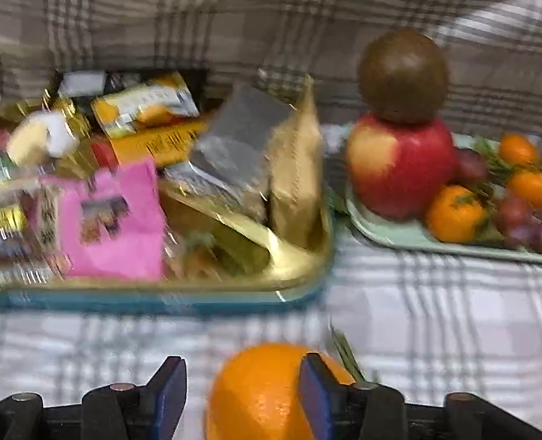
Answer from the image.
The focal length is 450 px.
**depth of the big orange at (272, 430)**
About 14.2 centimeters

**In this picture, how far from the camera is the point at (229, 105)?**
About 31.0 centimeters

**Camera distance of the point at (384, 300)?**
About 26.1 centimeters

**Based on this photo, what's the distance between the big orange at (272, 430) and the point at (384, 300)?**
About 13.9 centimeters

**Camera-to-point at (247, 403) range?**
About 14.9 centimeters

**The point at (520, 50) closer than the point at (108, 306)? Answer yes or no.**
No

